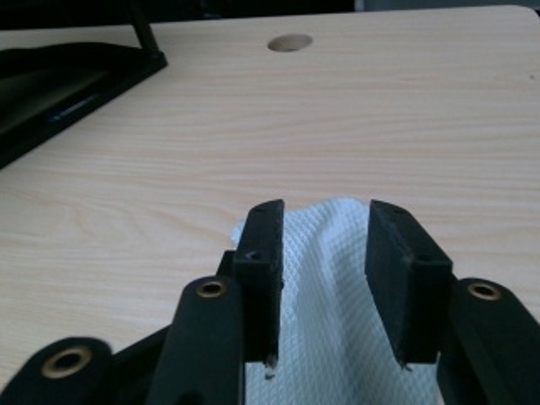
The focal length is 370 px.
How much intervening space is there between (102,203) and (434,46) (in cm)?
32.3

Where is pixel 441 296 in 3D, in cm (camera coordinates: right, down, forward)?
(3.4, 1.8, 7.0)

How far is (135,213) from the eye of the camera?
0.784ft

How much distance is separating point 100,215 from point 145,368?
202 millimetres

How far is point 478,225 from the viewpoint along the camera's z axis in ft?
0.614

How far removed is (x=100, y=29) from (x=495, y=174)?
0.545m

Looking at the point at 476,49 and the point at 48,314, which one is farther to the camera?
the point at 476,49

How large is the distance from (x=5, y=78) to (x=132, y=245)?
0.371m

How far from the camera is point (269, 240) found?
81 millimetres

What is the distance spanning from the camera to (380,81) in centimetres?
31.0

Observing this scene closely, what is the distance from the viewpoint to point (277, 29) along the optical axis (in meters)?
0.435

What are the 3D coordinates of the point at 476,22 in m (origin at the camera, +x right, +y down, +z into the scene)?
(0.215, -0.187, 0.368)

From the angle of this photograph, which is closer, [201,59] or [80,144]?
[80,144]

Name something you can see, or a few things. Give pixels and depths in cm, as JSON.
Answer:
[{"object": "pale cloth", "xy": [329, 279], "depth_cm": 16.0}]

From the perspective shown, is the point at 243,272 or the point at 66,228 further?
the point at 66,228

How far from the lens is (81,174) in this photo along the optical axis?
28.0cm

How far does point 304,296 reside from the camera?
0.162m

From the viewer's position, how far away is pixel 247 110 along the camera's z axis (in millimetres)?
309
